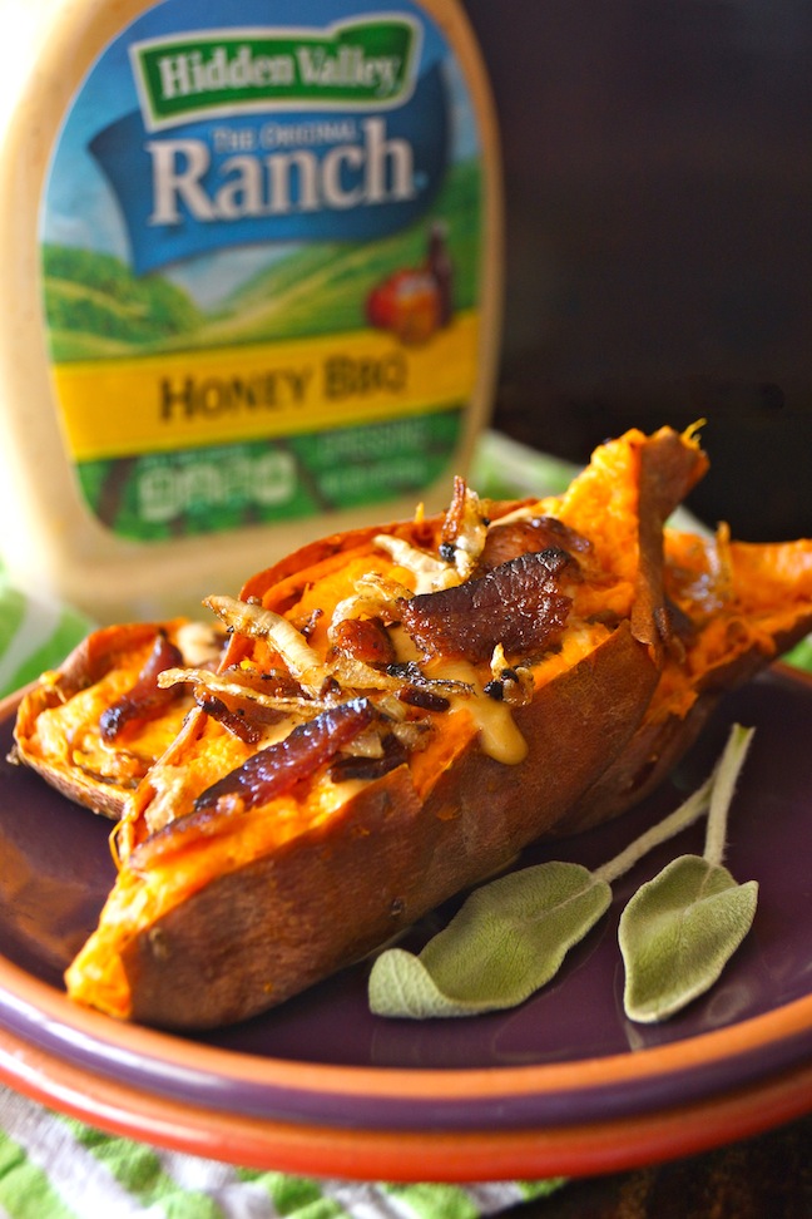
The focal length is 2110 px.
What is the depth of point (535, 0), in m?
0.46
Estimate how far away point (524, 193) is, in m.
0.48
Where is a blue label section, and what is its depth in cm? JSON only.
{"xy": [275, 176], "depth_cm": 39.1}
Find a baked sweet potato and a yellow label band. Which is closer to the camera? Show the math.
Baked sweet potato: pixel (110, 709), depth: about 28.9 cm
Yellow label band: pixel (261, 390), depth: about 40.4 cm
Depths: 28.9 < 40.4
Closer: baked sweet potato
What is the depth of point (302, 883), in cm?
24.2
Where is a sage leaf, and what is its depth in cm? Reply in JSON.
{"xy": [494, 946], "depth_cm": 25.2}
